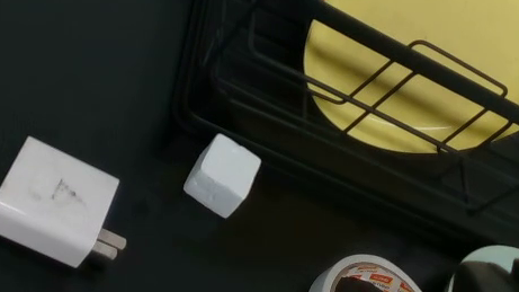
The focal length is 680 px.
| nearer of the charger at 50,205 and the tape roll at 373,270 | The charger |
